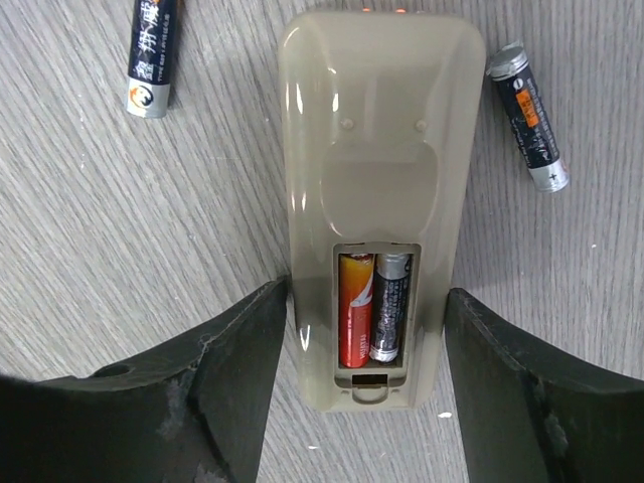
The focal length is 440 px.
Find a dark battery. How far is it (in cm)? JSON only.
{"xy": [509, 70], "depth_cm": 11.0}
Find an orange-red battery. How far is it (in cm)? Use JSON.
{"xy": [355, 264], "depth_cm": 12.3}
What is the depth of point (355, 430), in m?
0.19
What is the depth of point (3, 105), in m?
0.12
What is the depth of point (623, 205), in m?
0.14
